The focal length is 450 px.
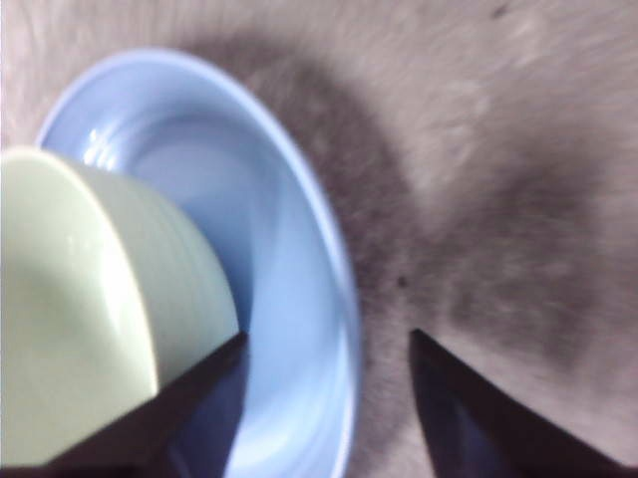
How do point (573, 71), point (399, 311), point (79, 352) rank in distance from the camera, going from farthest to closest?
point (79, 352) > point (399, 311) > point (573, 71)

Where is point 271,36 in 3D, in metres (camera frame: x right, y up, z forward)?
(-0.020, 0.071, 0.160)

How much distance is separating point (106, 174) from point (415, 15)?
0.101 metres

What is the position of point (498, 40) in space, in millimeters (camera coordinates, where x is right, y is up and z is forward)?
(45, 52, 118)

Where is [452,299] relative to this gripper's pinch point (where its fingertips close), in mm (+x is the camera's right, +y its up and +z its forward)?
(35, 12, 6)

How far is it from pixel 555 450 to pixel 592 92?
0.271 feet

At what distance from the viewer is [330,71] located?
0.483ft

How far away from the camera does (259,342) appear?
170mm

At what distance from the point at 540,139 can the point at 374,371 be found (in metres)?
0.084

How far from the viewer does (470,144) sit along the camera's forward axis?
124 mm

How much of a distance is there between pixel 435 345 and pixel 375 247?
1.62 inches

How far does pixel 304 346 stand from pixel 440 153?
0.080m

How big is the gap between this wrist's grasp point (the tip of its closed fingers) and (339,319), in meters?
0.025

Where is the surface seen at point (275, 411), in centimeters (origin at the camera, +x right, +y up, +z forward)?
(-1.9, -6.5, 16.8)

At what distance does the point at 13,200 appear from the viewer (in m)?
0.168

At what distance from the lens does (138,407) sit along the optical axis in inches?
3.27

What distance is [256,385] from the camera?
0.172m

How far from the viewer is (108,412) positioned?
0.636ft

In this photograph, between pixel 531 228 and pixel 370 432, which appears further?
pixel 370 432

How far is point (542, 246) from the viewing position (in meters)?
0.116

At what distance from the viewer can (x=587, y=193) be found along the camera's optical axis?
0.110m

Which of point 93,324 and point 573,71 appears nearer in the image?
point 573,71

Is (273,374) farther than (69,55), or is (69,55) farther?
(69,55)

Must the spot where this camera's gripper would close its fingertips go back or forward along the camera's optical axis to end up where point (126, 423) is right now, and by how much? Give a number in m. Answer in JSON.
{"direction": "back", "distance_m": 0.046}

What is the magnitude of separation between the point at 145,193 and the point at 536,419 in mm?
121

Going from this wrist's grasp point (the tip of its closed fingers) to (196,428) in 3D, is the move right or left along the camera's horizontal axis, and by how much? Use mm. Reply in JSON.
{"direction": "left", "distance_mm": 26}

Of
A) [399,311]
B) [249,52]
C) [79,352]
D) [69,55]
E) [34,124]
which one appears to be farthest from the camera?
[34,124]
